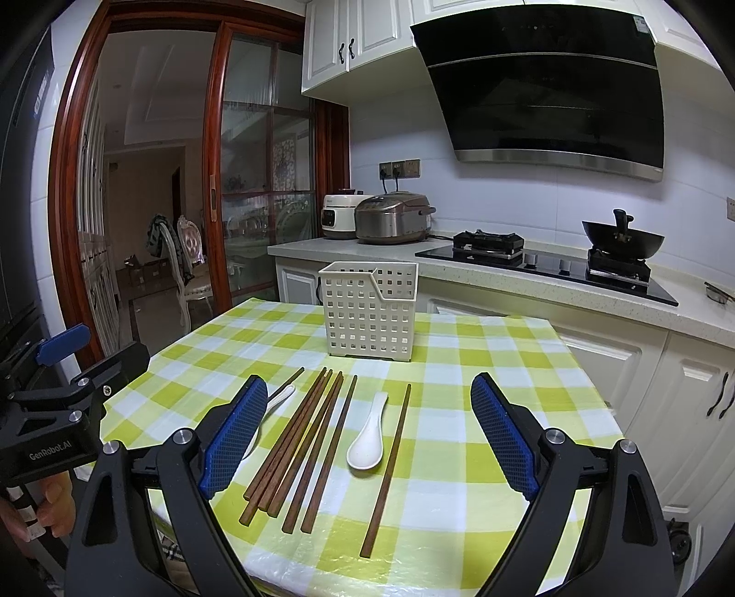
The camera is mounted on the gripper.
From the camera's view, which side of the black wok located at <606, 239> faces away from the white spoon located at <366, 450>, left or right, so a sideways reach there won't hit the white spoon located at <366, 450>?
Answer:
Right.
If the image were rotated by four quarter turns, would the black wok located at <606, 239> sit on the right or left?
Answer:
Right.
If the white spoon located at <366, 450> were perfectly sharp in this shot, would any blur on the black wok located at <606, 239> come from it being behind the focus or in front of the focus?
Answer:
Behind the focus.
